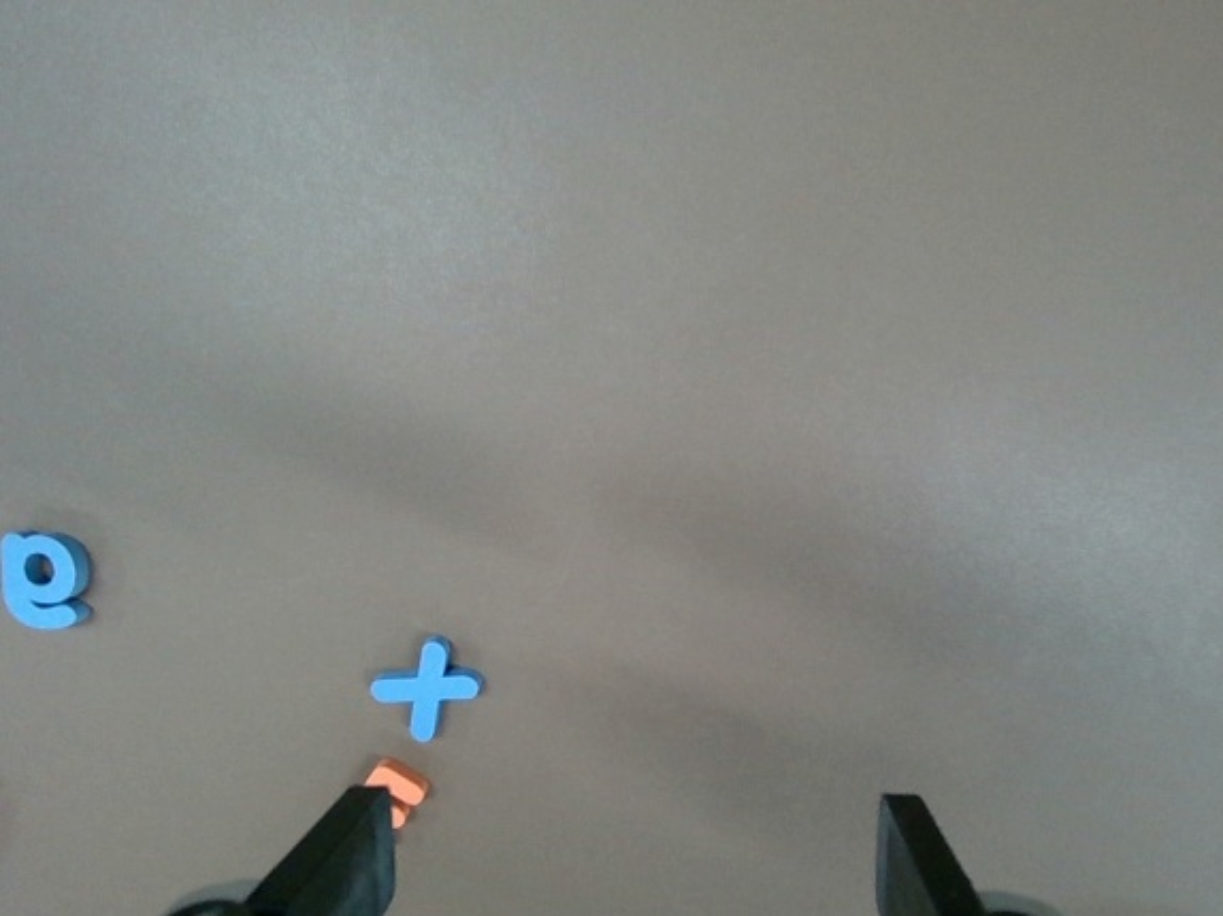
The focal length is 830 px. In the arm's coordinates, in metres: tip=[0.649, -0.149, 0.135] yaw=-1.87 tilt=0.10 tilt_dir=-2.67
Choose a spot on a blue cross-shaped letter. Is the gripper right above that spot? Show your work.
Blue cross-shaped letter: at (437, 682)
Going straight down, the gripper lands at: (633, 629)
Offset right in the picture ~ -0.071 m
Offset up in the picture ~ -0.015 m
Picture right, in the arm's axes = (cos(yaw), sin(yaw)) = (cos(-1.87), sin(-1.87)) = (-0.295, -0.956)
Picture up, in the arm's axes = (-sin(yaw), cos(yaw)) = (0.956, -0.295)
Move = offset right * picture right + offset up * picture up = -0.071 * (-0.295, -0.956) + (-0.015) * (0.956, -0.295) = (0.007, 0.072) m
Goal = tip + move = (0.649, -0.149) + (0.007, 0.072) = (0.656, -0.077) m
Distance to move = sqrt(0.007**2 + 0.072**2) = 0.072 m
Lined up (within 0.02 m)? 0.072 >= 0.02, so no
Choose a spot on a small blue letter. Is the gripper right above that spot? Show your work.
Small blue letter: at (45, 565)
Going straight down, the gripper lands at: (633, 629)
Offset right in the picture ~ -0.205 m
Offset up in the picture ~ 0.031 m
Picture right, in the arm's axes = (cos(yaw), sin(yaw)) = (cos(-1.87), sin(-1.87)) = (-0.295, -0.956)
Picture up, in the arm's axes = (-sin(yaw), cos(yaw)) = (0.956, -0.295)
Move = offset right * picture right + offset up * picture up = -0.205 * (-0.295, -0.956) + 0.031 * (0.956, -0.295) = (0.090, 0.187) m
Goal = tip + move = (0.649, -0.149) + (0.090, 0.187) = (0.739, 0.038) m
Distance to move = sqrt(0.090**2 + 0.187**2) = 0.208 m
Lined up (within 0.02 m)? 0.208 >= 0.02, so no
